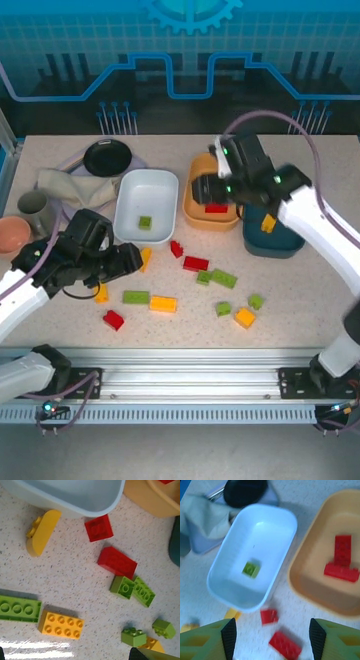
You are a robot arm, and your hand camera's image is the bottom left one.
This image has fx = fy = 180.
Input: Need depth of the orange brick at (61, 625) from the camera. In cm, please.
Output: about 26.0 cm
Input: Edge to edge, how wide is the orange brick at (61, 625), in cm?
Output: about 3.2 cm
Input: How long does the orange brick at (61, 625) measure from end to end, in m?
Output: about 0.066 m
